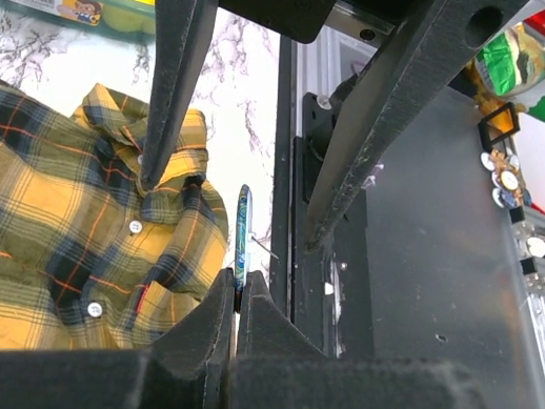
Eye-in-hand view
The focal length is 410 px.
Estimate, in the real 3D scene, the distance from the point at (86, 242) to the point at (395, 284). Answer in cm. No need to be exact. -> About 43 centimeters.
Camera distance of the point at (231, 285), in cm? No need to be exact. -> I'd say 12 centimeters.
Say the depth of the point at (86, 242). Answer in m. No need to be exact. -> 0.37 meters from the camera.
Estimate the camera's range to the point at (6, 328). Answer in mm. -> Close to 301 millimeters.
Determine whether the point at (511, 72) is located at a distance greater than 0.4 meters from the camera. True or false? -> true
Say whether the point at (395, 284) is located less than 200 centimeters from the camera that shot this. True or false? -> true
